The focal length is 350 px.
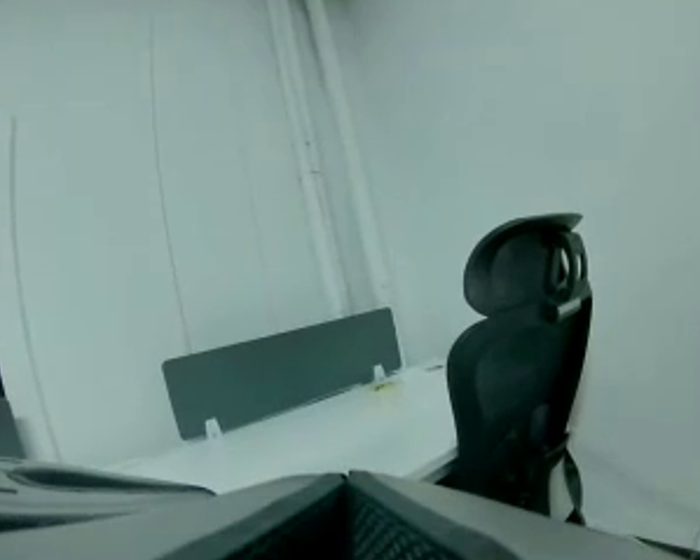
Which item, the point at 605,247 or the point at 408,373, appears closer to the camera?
the point at 605,247

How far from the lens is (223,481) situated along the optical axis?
0.649 m

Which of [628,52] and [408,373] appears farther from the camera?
[408,373]

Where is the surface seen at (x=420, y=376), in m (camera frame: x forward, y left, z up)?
(1.183, -0.242, -0.329)

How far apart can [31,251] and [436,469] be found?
1.195m

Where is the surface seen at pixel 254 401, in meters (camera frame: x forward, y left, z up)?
(1.000, 0.286, -0.359)

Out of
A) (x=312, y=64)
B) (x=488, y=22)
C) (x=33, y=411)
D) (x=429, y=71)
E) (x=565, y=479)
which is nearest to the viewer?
(x=565, y=479)

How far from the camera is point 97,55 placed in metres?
0.998

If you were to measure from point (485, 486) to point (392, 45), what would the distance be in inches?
62.27

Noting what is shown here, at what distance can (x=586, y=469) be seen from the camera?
3.116 ft

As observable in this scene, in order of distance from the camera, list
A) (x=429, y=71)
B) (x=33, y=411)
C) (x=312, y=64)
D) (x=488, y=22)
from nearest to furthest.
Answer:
1. (x=33, y=411)
2. (x=488, y=22)
3. (x=429, y=71)
4. (x=312, y=64)

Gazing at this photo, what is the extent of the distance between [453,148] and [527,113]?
11.69 inches

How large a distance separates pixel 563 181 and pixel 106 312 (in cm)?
139.3

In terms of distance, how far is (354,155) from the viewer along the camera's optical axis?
140.7cm

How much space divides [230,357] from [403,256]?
799 mm

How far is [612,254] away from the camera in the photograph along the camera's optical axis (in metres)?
0.856

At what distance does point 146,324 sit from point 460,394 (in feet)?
3.013

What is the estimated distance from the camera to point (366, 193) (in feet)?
4.588

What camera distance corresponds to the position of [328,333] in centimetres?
115.6

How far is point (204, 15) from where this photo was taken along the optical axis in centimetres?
124.5

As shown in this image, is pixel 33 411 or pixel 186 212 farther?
pixel 186 212

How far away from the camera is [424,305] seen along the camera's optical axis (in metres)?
1.439

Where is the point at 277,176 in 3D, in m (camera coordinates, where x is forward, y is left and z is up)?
(1.309, 0.273, 0.390)
